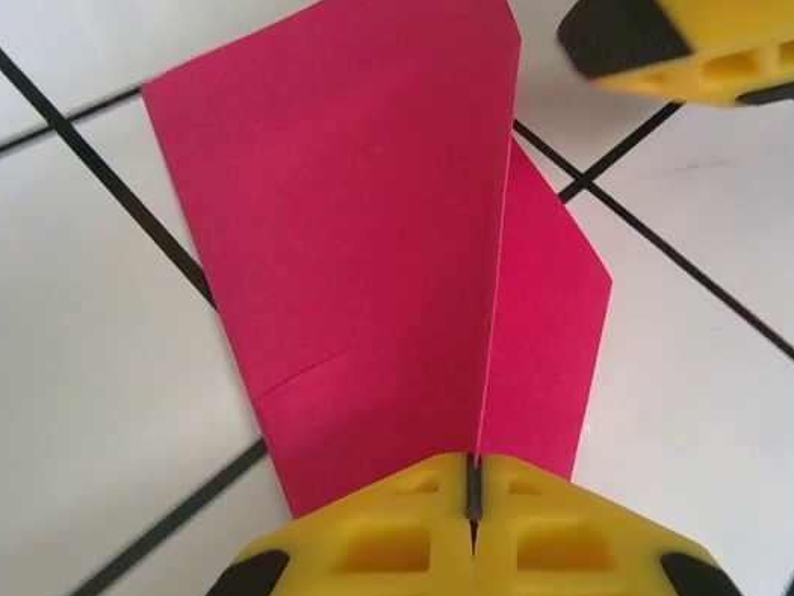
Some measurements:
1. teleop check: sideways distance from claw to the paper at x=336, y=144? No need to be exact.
0.04 metres to the left
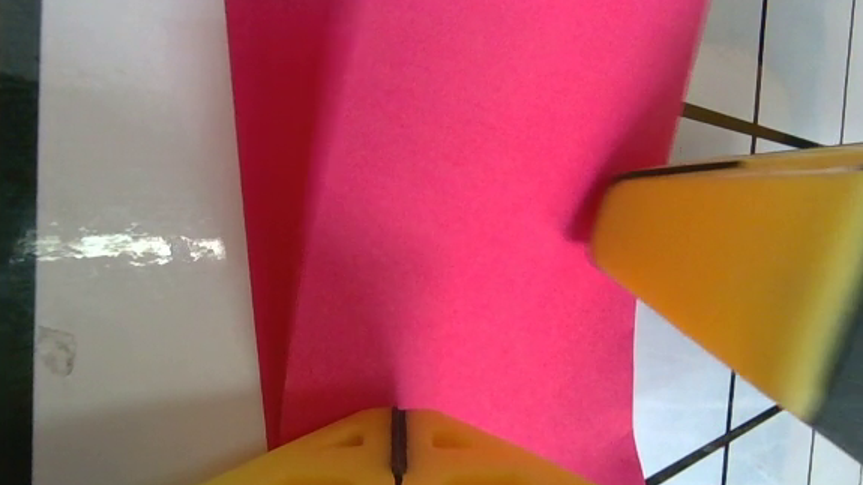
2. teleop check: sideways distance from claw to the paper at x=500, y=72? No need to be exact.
0.02 metres to the right
